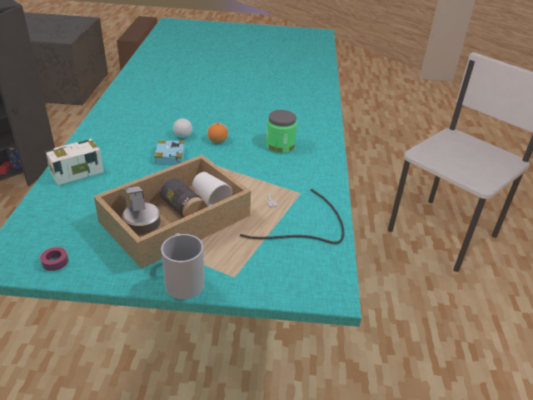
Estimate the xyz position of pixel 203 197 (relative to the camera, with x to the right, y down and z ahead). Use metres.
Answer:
(-0.148, -0.005, 1.208)

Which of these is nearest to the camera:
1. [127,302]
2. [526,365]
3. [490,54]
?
[127,302]

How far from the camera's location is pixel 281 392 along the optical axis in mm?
1874

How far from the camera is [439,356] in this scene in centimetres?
203.3

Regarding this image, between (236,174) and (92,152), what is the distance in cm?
38.0

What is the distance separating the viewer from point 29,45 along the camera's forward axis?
2582 mm

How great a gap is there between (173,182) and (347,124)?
8.136 feet

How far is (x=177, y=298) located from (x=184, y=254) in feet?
0.301

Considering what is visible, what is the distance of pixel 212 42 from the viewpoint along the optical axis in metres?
2.193

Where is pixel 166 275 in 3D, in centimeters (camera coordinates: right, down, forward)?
(-19.8, 14.9, 101.5)

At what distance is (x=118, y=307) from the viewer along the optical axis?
215.8 cm

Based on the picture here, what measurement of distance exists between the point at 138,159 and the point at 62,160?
0.701ft

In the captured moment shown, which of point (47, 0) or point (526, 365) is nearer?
point (526, 365)

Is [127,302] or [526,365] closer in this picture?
[127,302]

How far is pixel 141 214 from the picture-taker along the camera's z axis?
1.184 metres

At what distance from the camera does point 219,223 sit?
119.6 centimetres

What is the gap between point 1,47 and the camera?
240.2 centimetres
